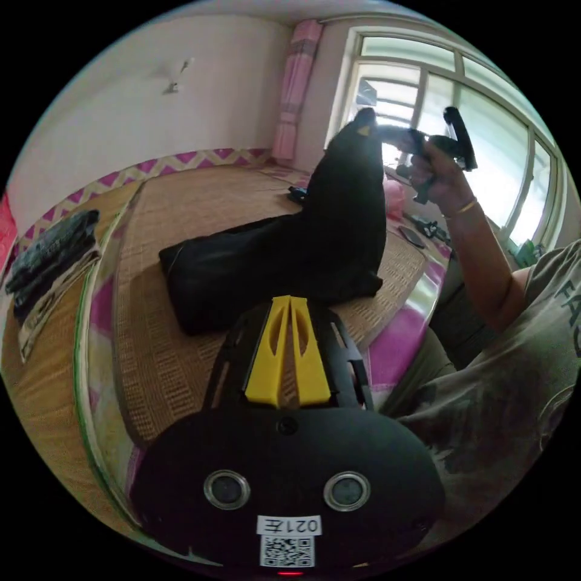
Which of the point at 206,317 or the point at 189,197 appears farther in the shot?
the point at 189,197

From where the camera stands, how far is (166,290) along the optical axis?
0.953 ft

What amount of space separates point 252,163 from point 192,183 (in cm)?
125.3

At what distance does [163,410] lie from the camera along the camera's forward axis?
0.157 m

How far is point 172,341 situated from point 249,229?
34.5 centimetres

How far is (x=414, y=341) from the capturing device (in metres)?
0.316

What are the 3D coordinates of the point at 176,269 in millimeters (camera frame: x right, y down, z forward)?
(-216, -49, 269)

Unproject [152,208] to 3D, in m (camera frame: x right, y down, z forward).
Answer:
(-0.645, -0.398, 0.560)

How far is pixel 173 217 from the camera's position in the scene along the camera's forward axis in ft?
1.661

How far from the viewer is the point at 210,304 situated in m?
0.247

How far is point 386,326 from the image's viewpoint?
0.328m

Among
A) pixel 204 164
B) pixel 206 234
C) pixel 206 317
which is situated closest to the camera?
pixel 206 317

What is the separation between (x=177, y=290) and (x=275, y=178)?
1291 mm

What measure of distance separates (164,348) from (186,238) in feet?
1.109

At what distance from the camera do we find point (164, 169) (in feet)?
3.883

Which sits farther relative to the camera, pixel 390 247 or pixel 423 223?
pixel 423 223

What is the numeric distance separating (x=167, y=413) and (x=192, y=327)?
0.135m

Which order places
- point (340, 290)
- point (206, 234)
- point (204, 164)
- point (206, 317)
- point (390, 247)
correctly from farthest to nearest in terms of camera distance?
point (204, 164) → point (390, 247) → point (206, 234) → point (340, 290) → point (206, 317)

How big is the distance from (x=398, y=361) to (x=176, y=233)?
66.3 cm

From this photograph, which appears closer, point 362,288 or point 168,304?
point 168,304

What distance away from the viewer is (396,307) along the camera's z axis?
1.203 feet

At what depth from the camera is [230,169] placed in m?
1.331

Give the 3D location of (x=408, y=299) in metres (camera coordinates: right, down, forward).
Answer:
(0.310, 0.011, 0.398)
